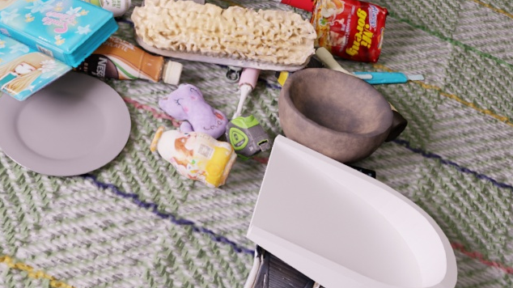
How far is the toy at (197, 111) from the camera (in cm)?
103.5
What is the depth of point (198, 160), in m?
0.941
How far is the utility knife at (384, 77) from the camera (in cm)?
119.8
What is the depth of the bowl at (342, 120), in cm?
105.0
